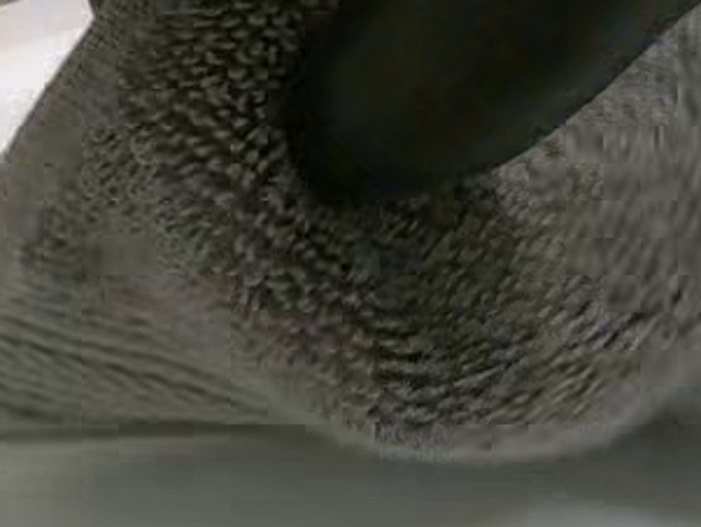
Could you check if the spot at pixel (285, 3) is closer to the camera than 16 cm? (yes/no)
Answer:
yes
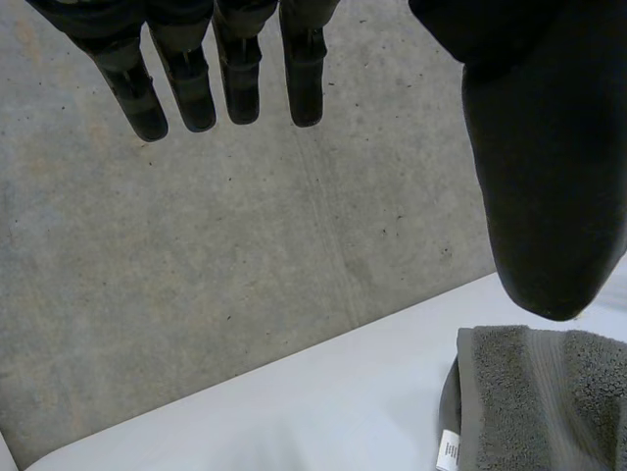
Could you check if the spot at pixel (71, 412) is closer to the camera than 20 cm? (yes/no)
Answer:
no
